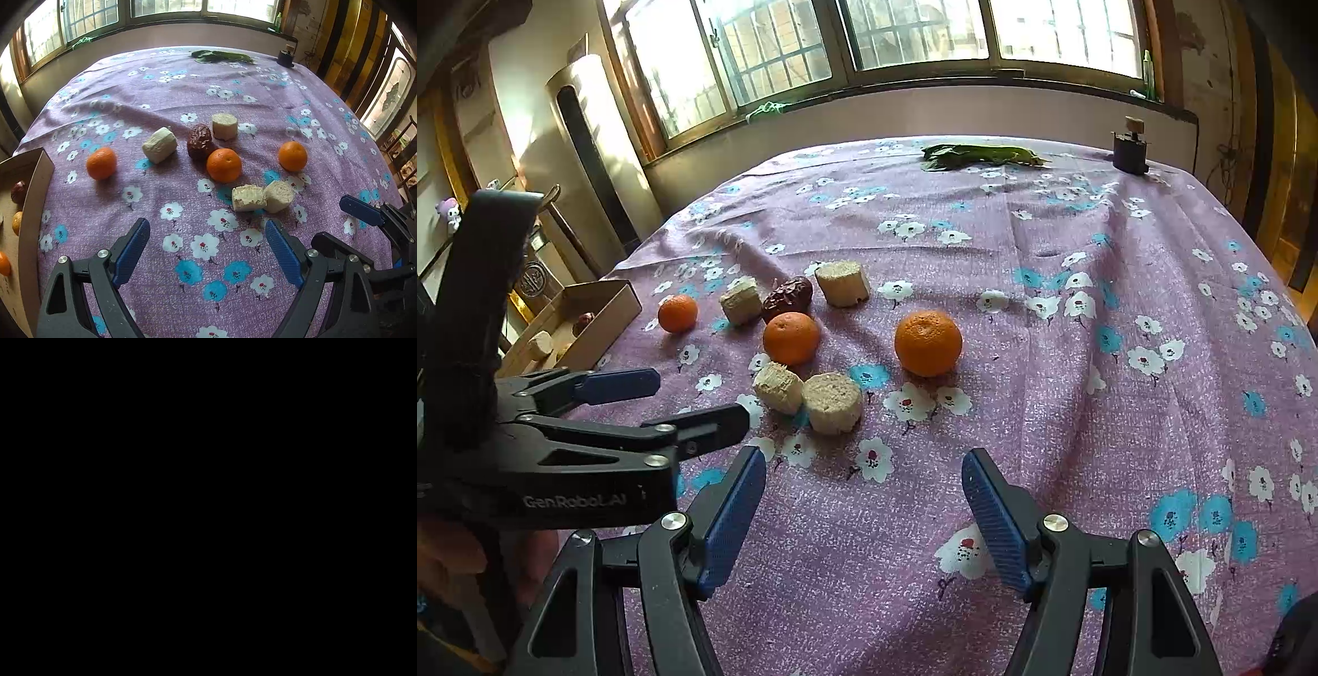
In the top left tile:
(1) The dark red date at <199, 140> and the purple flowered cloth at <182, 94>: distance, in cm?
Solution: ~14.4 cm
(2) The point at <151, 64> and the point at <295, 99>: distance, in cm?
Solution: ~37.9 cm
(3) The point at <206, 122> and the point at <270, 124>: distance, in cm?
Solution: ~9.6 cm
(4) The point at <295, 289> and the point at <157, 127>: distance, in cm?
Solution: ~24.0 cm
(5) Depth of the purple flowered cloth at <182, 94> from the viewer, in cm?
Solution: ~24.9 cm
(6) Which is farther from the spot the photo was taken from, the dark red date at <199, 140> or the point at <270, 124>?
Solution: The point at <270, 124>
